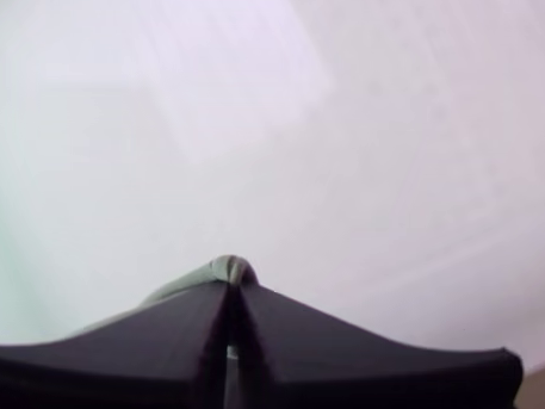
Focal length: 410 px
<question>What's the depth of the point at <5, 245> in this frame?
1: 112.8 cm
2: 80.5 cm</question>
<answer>2: 80.5 cm</answer>
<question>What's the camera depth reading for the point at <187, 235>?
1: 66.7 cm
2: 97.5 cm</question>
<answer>1: 66.7 cm</answer>
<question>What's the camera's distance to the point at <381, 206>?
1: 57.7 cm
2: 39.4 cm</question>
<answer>1: 57.7 cm</answer>
